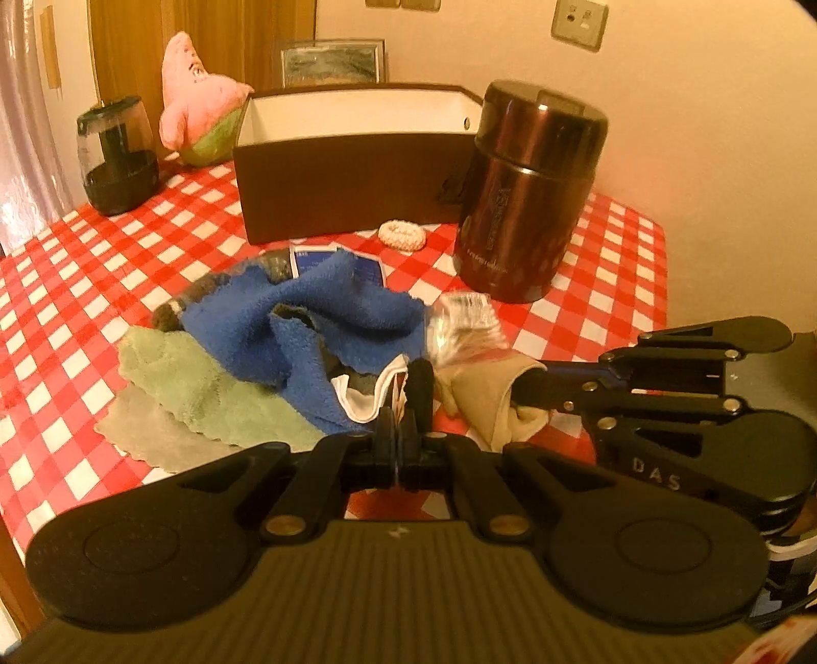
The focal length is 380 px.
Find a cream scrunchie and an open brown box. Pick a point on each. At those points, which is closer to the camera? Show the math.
Cream scrunchie: pixel (401, 238), depth ≈ 39.7 cm
Open brown box: pixel (358, 169), depth ≈ 36.0 cm
Depths: 36.0 < 39.7
Closer to the camera: open brown box
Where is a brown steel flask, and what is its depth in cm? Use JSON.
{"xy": [526, 194], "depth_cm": 28.1}
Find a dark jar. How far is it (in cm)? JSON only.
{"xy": [118, 164], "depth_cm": 39.5}
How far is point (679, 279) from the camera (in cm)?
56.8
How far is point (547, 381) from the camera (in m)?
0.168
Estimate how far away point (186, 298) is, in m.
0.251
